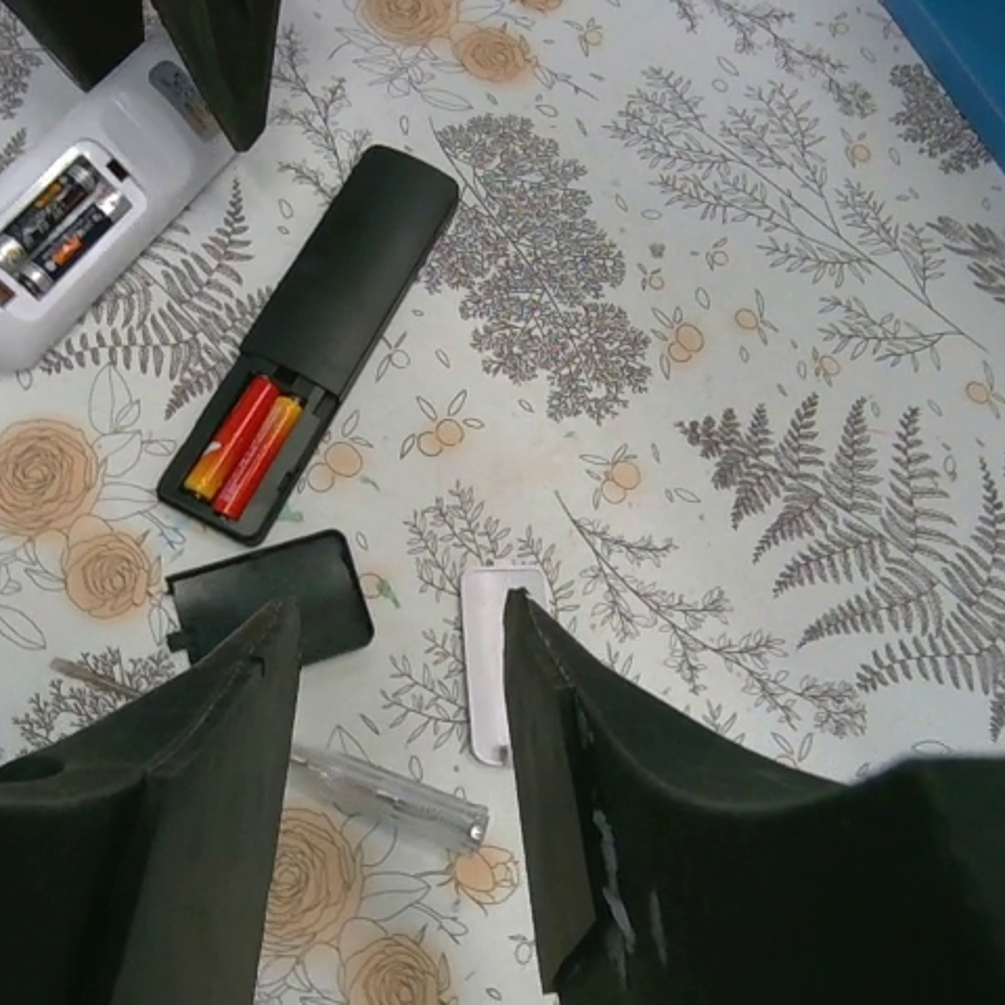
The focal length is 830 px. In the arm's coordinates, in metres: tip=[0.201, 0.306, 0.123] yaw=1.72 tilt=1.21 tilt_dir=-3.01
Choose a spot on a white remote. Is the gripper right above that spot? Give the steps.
White remote: pixel (15, 271)
Where the gripper would land: (385, 690)
Offset right in the picture ≈ -0.122 m
Offset up in the picture ≈ 0.129 m
Picture right, in the arm's axes = (cos(yaw), sin(yaw)) = (cos(1.72), sin(1.72)) = (-0.149, 0.989)
Picture up, in the arm's axes = (-sin(yaw), cos(yaw)) = (-0.989, -0.149)
Move = offset right × picture right + offset up × picture up = -0.122 × (-0.149, 0.989) + 0.129 × (-0.989, -0.149) = (-0.109, -0.140) m
Target = tip + move = (0.201, 0.306) + (-0.109, -0.140) = (0.092, 0.166) m
Length of the move = √((-0.109)² + (-0.140)²) = 0.177 m
Lined up (within 0.02 m)? 0.177 ≥ 0.02, so no
